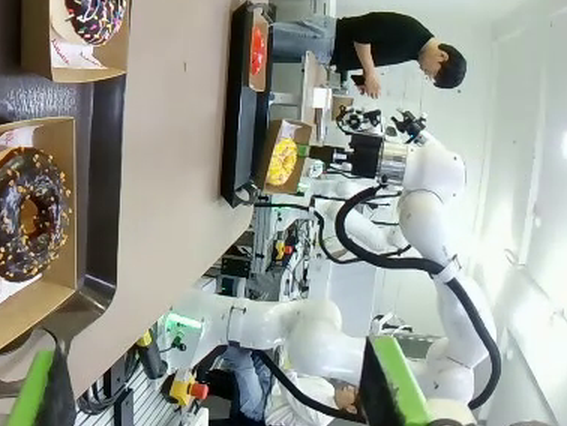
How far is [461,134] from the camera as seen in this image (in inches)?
182.54

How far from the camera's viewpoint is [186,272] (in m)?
0.837

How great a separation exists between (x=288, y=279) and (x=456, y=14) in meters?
2.944

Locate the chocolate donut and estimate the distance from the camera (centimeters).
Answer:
[21, 213], 33.7 centimeters

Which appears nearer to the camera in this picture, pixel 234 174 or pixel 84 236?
pixel 84 236

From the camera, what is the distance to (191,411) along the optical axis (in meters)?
1.406

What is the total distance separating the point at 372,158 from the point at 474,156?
12.945ft

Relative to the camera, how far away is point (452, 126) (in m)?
4.634

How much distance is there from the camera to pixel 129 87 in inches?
21.86

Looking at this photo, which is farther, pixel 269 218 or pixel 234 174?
pixel 269 218

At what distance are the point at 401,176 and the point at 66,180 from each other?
0.773 metres

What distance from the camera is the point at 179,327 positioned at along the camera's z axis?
3.879 feet

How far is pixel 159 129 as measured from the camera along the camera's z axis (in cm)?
65.3

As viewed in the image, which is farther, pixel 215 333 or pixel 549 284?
pixel 549 284

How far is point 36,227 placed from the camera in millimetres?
350

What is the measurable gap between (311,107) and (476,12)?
105.99 inches

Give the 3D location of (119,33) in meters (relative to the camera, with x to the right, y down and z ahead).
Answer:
(-0.142, -0.157, 0.441)

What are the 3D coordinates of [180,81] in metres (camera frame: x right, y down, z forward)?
(-0.136, -0.176, 0.706)
